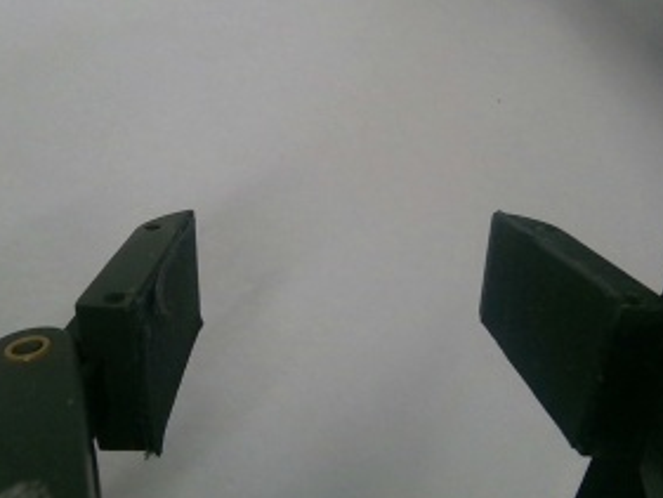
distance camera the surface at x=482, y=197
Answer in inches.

8.7 in

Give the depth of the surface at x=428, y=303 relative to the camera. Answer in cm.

18.8 cm

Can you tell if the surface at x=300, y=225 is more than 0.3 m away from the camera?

no

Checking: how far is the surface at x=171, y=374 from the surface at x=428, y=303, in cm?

12.1 cm

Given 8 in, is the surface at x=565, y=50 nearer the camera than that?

no

